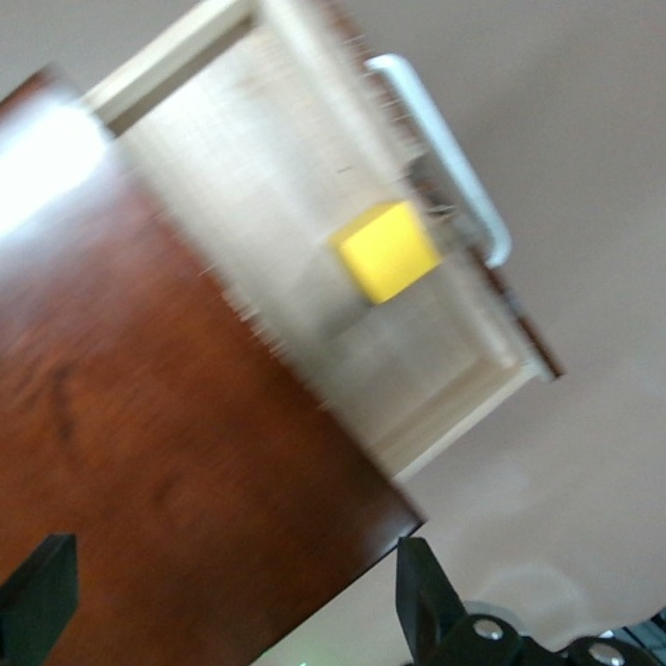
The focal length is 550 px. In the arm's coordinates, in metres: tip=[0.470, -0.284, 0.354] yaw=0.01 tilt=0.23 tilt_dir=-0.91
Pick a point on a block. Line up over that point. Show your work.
Block: at (385, 249)
Going straight down, the gripper lands at: (215, 381)
Offset right in the picture ≈ 0.123 m
Offset up in the picture ≈ 0.064 m
Picture right, in the arm's axes = (cos(yaw), sin(yaw)) = (cos(0.01), sin(0.01)) = (1.000, 0.010)
Picture up, in the arm's axes = (-sin(yaw), cos(yaw)) = (-0.010, 1.000)
Move = offset right × picture right + offset up × picture up = 0.123 × (1.000, 0.010) + 0.064 × (-0.010, 1.000) = (0.122, 0.065) m
New position = tip + move = (0.470, -0.284) + (0.122, 0.065) = (0.592, -0.219) m
Distance to move = √(0.122² + 0.065²) = 0.138 m
Lined up already (within 0.02 m)? 0.138 ≥ 0.02, so no
